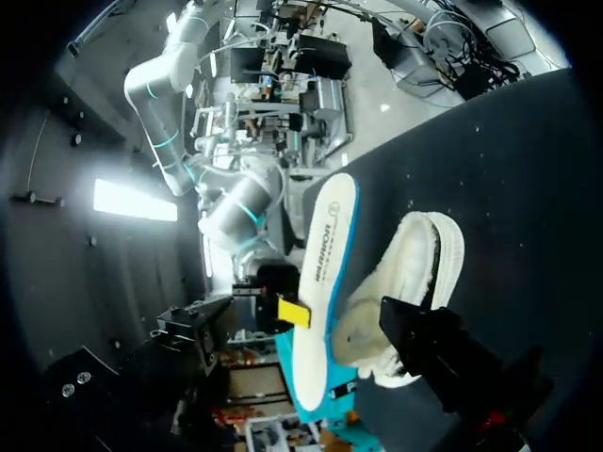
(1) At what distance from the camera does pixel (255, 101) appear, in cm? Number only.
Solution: 175.8
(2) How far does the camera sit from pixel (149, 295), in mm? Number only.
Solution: 2626
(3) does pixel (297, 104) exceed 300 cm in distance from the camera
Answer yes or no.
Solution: no
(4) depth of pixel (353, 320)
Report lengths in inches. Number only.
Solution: 8.1
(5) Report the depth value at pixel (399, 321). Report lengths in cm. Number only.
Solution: 7.7
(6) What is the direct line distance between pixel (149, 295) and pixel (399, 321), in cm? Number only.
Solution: 400.3
